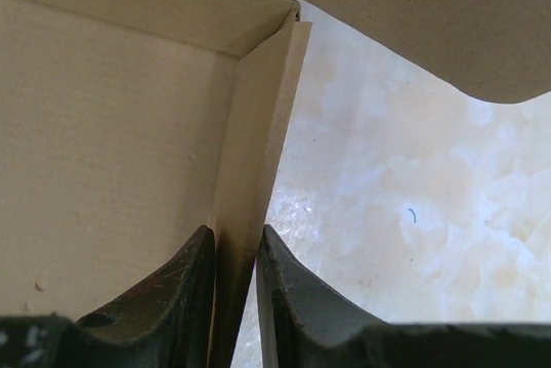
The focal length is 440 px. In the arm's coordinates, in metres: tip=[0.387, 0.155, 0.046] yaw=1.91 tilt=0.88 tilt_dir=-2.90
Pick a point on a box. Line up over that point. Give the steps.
Box: at (57, 62)
Spot straight below the gripper: (235, 234)
Gap right in the picture ≈ -0.064 m
Gap up in the picture ≈ 0.062 m
Picture right, in the arm's axes = (cos(yaw), sin(yaw)) = (cos(1.91), sin(1.91)) = (-0.333, 0.943)
Picture up, in the arm's axes = (-sin(yaw), cos(yaw)) = (-0.943, -0.333)
Move = gap right × picture right + gap up × picture up = -0.064 × (-0.333, 0.943) + 0.062 × (-0.943, -0.333) = (-0.037, -0.081) m
Target = tip + move = (0.387, 0.155) + (-0.037, -0.081) = (0.350, 0.074) m
Distance to move = √((-0.037)² + (-0.081)²) = 0.089 m
Lined up before the move (within 0.02 m)? 0.089 ≥ 0.02, so no
